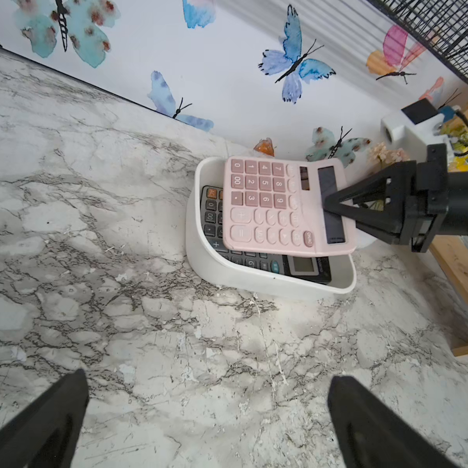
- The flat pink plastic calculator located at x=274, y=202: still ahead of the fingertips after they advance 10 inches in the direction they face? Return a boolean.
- false
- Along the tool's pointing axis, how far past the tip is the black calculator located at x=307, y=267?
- ~8.7 inches
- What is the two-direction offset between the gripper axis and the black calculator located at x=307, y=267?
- 5.1 inches right, 3.7 inches down
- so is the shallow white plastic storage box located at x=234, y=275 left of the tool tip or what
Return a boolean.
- false
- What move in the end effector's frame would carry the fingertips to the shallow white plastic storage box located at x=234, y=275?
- 1.2 inches right, 3.1 inches down, 7.2 inches forward
